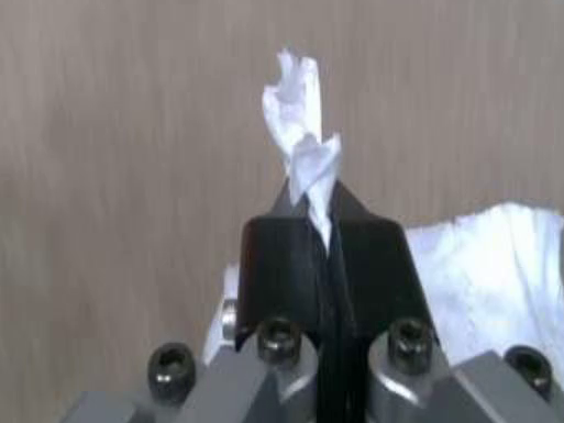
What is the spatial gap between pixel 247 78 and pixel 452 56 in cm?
11.2

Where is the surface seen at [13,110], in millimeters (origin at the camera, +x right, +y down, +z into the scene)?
(-135, -38, 265)

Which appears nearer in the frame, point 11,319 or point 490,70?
point 11,319

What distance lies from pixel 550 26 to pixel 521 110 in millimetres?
59

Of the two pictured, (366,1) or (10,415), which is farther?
(366,1)

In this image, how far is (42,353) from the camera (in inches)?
8.24

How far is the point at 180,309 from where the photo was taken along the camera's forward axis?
0.723 ft

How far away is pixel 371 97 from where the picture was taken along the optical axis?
277 mm

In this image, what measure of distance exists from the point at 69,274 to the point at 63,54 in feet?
0.348

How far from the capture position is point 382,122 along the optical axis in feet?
0.887

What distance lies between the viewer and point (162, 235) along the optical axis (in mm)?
235

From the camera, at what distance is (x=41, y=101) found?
0.269 meters

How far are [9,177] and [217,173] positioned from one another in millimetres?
97

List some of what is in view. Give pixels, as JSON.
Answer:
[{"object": "crumpled white tissue", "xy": [301, 112]}]

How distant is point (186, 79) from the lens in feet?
0.916

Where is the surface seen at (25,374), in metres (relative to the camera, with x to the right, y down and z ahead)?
(-0.099, 0.047, 0.205)

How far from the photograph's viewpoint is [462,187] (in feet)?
0.831
